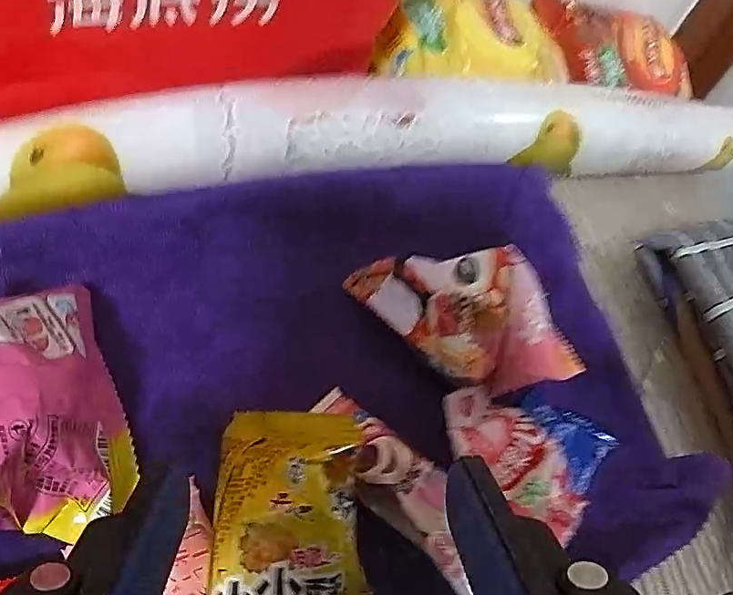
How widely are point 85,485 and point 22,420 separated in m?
0.036

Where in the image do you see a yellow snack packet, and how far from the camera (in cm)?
[282,538], 15.1 cm

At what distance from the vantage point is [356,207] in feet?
0.820

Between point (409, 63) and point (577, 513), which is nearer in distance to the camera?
point (577, 513)

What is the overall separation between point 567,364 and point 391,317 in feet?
0.238

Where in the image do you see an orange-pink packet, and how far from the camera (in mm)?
(464, 320), 210 mm

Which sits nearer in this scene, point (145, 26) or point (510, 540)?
point (510, 540)

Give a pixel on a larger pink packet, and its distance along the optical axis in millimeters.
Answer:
[0, 420], 125 millimeters

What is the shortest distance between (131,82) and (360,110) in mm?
101

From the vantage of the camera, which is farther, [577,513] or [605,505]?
[605,505]

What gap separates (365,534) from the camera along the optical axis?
0.649 feet

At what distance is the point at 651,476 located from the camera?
0.226 metres

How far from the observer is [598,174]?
1.203 feet

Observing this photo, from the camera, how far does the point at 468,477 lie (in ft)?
0.344

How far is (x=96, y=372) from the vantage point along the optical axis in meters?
0.180

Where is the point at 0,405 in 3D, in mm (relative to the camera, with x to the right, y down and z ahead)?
(-99, 29, 127)

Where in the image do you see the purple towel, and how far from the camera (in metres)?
(219, 293), 0.228 metres

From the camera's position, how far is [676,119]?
357 mm

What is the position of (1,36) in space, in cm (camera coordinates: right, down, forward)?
(-13.9, -10.5, 16.7)

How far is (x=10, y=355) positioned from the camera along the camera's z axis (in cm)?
13.6

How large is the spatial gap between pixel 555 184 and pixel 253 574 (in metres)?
0.308
